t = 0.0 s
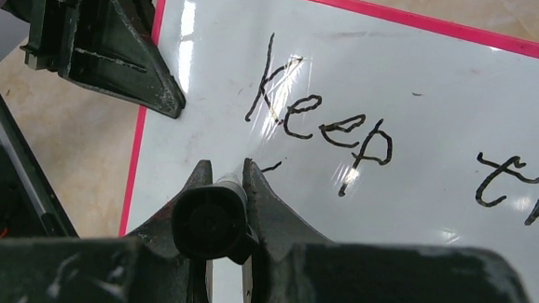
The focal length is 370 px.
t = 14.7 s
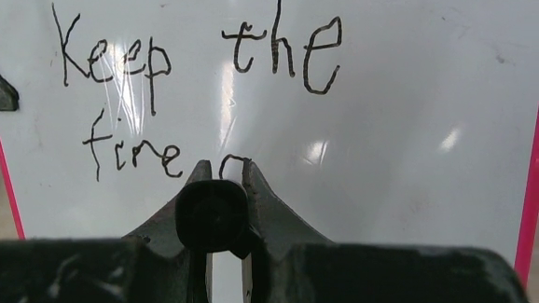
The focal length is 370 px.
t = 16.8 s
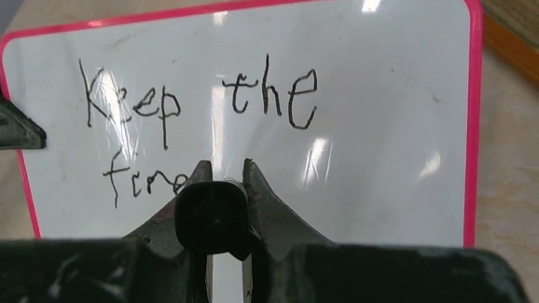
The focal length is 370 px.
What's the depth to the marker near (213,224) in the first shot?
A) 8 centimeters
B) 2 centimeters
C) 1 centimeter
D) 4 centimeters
A

